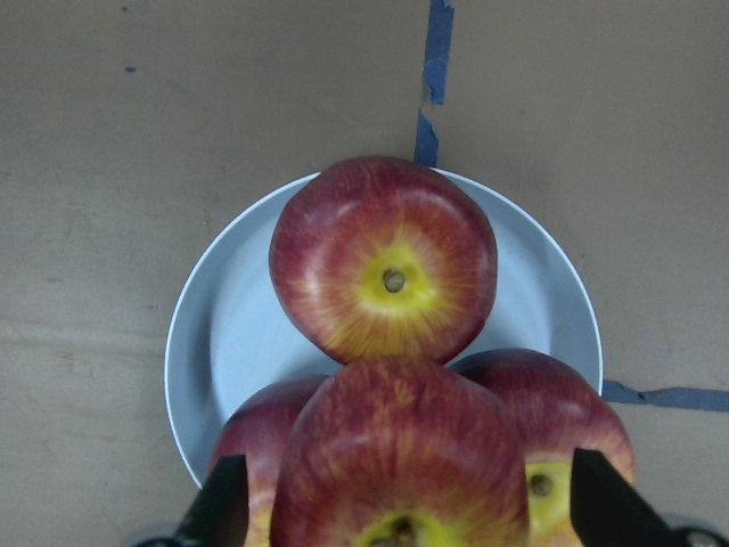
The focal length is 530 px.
How far is the plate @ (229,343) from where the fingertips are?
1: 4.2 centimeters
2: 6.6 centimeters
3: 16.8 centimeters
4: 10.6 centimeters
=> 4
